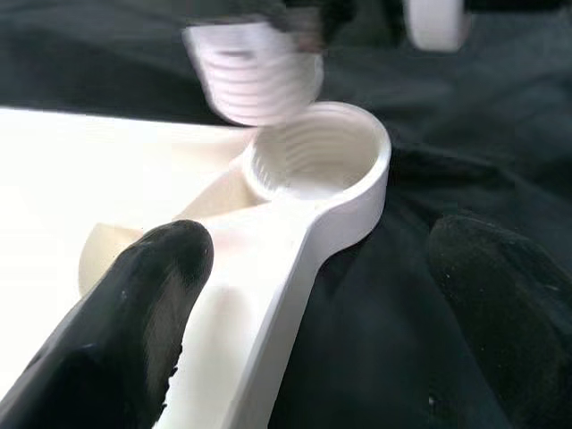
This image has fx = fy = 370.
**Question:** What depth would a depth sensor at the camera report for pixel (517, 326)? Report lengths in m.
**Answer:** 0.067 m

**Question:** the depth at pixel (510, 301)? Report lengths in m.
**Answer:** 0.068 m

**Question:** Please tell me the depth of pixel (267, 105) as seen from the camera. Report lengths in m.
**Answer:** 0.139 m

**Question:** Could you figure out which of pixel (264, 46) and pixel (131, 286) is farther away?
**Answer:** Pixel (264, 46)

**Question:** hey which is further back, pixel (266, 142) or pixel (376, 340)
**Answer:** Pixel (266, 142)

